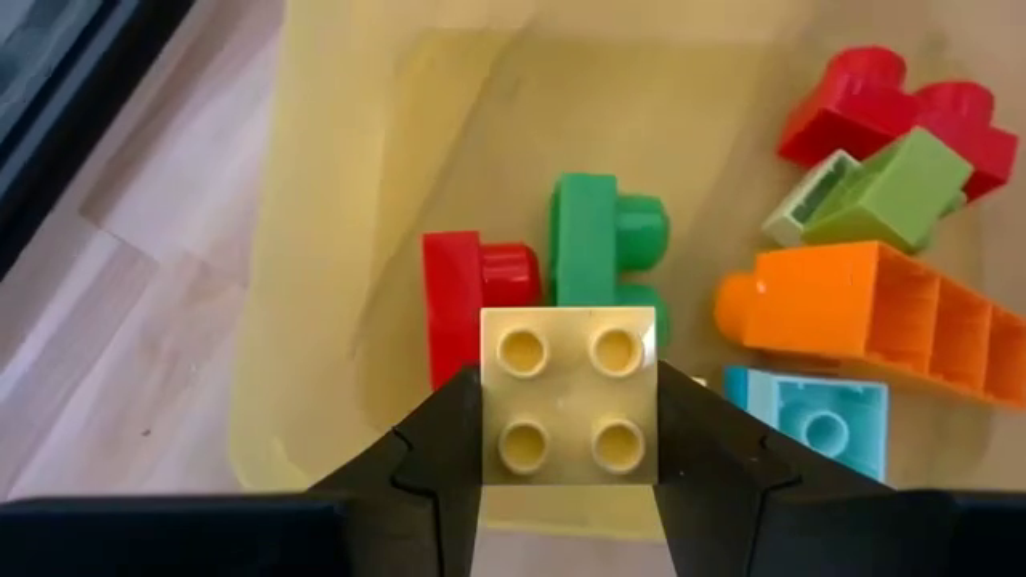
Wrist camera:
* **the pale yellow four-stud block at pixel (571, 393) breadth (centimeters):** 3.1
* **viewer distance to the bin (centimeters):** 21.1
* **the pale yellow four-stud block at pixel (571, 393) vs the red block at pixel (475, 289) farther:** red block
